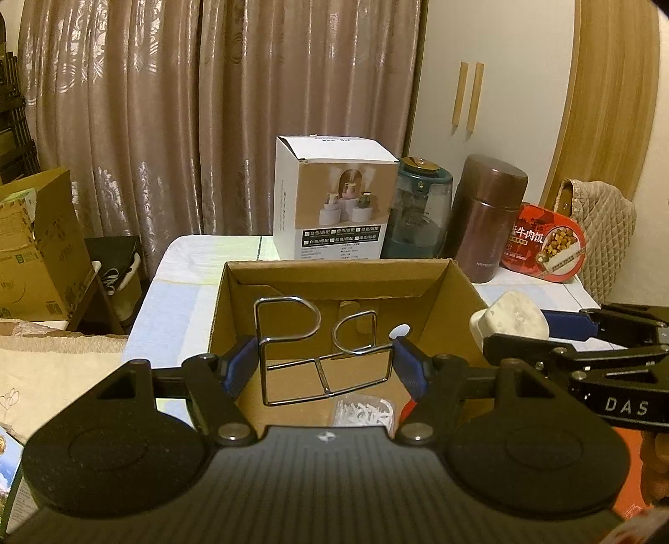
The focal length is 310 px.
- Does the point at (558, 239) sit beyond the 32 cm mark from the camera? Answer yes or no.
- yes
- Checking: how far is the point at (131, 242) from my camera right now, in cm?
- 124.4 cm from the camera.
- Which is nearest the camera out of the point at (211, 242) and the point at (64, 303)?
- Closer: the point at (211, 242)
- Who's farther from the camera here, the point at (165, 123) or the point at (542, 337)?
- Probably the point at (165, 123).
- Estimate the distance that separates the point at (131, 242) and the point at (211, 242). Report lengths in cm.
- They're about 102.5 cm apart.
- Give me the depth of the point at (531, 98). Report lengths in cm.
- Maybe 55.1 cm.
